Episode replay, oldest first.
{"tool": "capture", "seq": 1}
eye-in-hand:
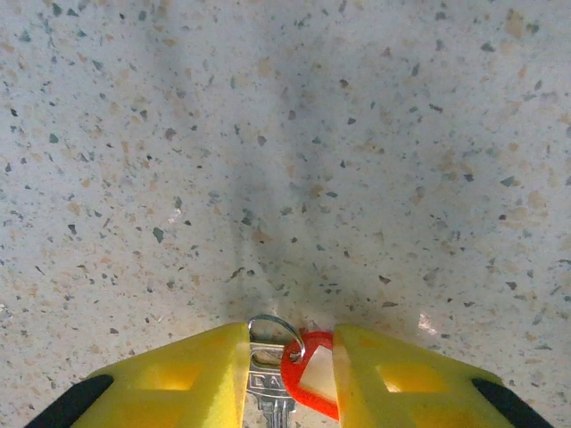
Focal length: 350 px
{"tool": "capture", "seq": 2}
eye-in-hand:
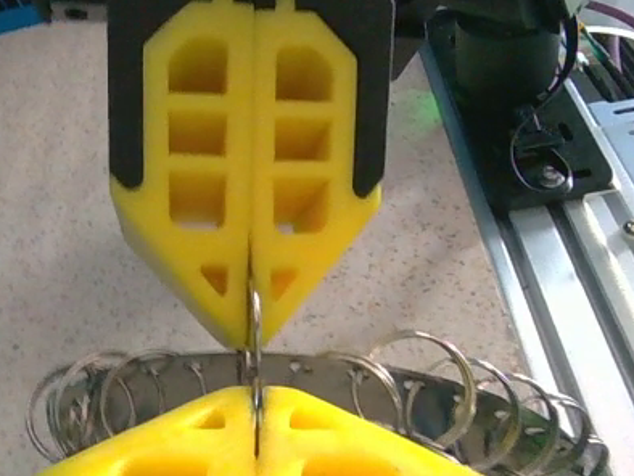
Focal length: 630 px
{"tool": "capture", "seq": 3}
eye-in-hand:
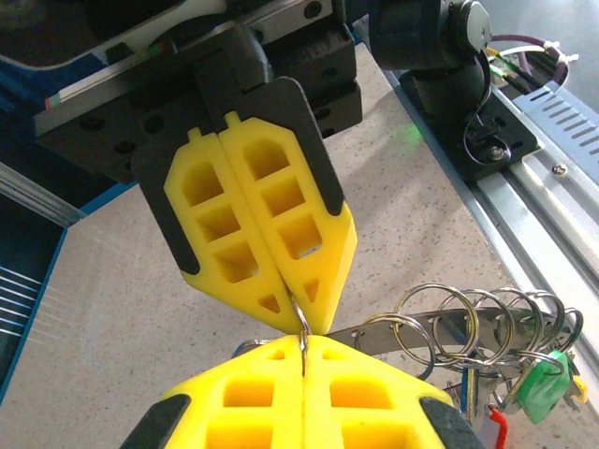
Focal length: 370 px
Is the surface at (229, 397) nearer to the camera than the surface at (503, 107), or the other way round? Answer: the surface at (229, 397)
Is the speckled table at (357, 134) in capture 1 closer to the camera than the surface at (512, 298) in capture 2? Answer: yep
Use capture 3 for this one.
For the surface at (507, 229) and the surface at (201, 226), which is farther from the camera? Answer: the surface at (507, 229)
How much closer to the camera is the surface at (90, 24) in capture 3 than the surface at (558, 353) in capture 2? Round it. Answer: 0.24 m
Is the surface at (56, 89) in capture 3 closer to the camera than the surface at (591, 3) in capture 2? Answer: nope
